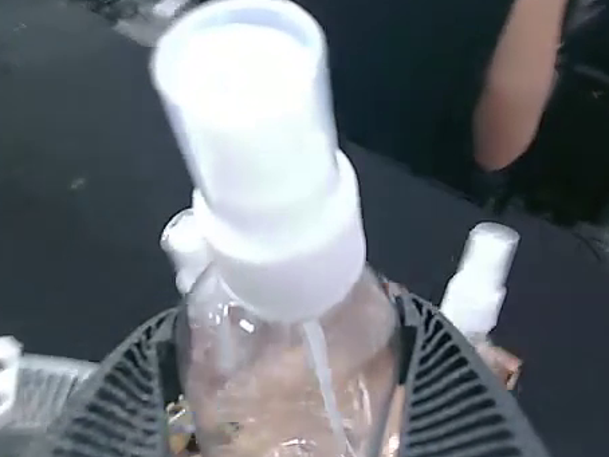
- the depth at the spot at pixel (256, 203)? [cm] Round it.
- Close to 8 centimeters.
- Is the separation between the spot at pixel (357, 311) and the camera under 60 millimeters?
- No
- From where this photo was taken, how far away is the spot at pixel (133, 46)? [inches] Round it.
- That's 24 inches.
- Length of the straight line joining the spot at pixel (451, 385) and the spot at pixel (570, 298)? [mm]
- My estimate is 378 millimeters.
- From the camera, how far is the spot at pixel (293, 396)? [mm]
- 113 millimeters.
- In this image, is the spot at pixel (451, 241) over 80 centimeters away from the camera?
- No
